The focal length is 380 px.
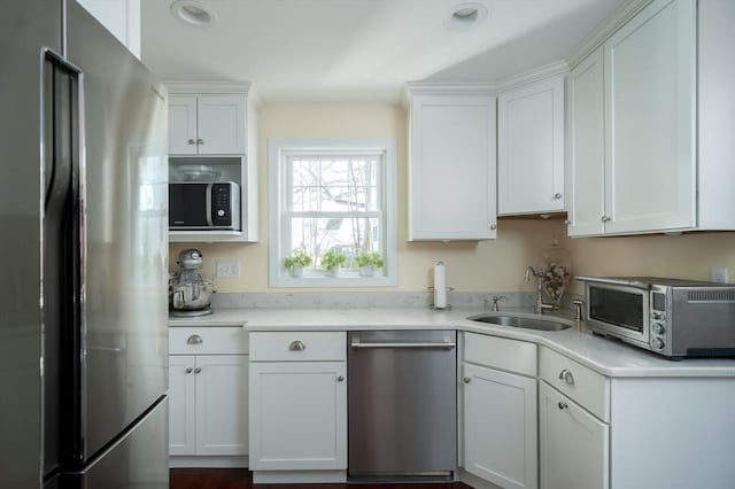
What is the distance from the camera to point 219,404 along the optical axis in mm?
2162

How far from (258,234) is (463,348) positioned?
61.4 inches

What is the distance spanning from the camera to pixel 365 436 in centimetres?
204

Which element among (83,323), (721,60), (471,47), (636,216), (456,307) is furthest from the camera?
(456,307)

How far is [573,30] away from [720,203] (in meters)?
1.04

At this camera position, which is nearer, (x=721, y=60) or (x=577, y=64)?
(x=721, y=60)

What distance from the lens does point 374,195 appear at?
2771 mm

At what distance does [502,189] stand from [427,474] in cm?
172

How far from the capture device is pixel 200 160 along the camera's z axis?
246cm

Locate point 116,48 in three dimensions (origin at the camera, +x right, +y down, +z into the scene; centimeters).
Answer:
(-58, -46, 88)

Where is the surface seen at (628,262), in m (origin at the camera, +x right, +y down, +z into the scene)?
(1.37, 0.09, 1.98)

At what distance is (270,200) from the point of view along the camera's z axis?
2.65 m

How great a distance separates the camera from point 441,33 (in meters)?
1.81

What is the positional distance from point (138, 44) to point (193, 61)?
0.94 metres

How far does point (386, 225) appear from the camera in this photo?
8.90 ft

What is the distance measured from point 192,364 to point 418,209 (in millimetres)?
1610

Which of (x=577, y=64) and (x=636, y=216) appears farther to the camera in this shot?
(x=577, y=64)

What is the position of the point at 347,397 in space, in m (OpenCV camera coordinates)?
(-0.11, 0.83, 2.04)

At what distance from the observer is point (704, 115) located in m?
1.29

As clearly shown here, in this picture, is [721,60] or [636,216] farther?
[636,216]

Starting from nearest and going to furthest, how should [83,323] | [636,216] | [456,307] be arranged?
[83,323], [636,216], [456,307]

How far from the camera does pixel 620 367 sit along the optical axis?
1.28 metres

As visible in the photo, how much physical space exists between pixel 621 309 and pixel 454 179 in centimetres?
116
